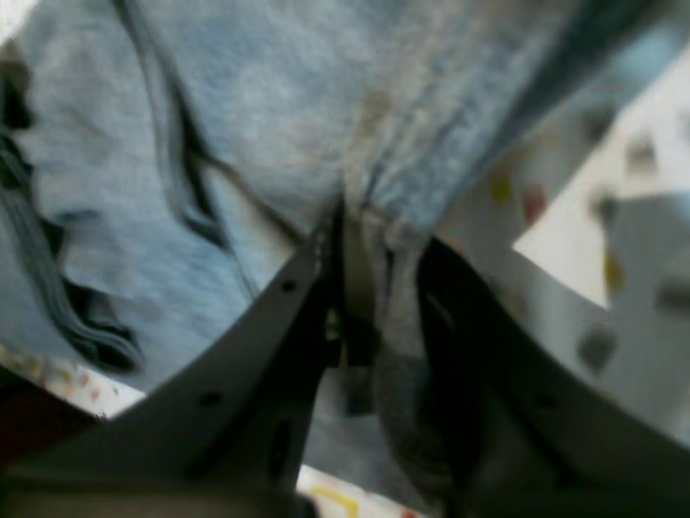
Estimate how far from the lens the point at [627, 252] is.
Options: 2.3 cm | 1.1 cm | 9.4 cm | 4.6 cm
9.4 cm
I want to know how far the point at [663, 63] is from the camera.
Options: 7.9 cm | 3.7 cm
7.9 cm
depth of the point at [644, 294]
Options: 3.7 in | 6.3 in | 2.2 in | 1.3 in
3.7 in
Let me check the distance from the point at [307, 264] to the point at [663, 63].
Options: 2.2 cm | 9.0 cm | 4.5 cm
9.0 cm
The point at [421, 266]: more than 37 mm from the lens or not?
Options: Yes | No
Yes
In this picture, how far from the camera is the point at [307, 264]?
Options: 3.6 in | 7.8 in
3.6 in
